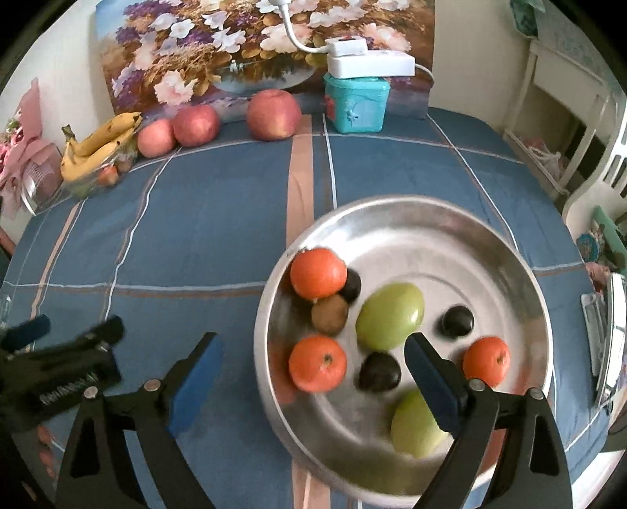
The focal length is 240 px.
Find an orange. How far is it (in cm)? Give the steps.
Position in the image: (316, 361)
Edges: (288, 364), (347, 364)
Size in pixels = 347 - 288 = 59 px
Real size ~ 3.5 cm
Depth = focal length * real size / size in pixels = 240 * 3.5 / 59 = 14.2 cm
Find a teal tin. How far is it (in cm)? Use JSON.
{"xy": [356, 103], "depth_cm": 26.3}
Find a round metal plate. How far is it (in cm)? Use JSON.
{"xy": [423, 241], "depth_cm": 20.0}
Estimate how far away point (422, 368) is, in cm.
8.4
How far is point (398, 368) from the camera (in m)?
0.14
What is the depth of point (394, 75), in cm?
23.3
